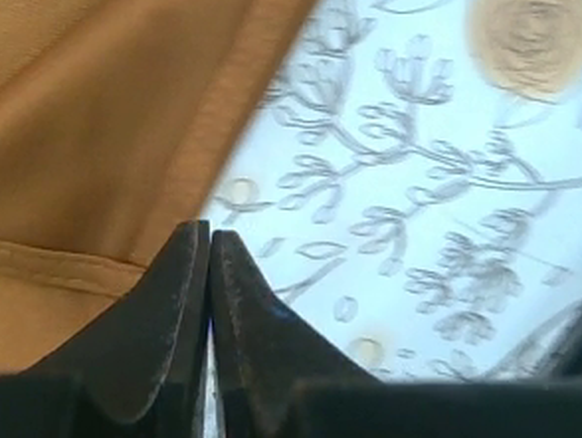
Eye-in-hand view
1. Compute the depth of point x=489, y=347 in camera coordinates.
21.9 centimeters
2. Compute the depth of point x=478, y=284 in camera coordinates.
21.4 centimeters
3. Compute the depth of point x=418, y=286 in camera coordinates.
20.9 centimeters
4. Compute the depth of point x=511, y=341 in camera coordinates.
22.1 centimeters
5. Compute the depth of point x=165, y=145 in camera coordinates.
16.9 centimeters
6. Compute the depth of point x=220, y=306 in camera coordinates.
10.4 centimeters
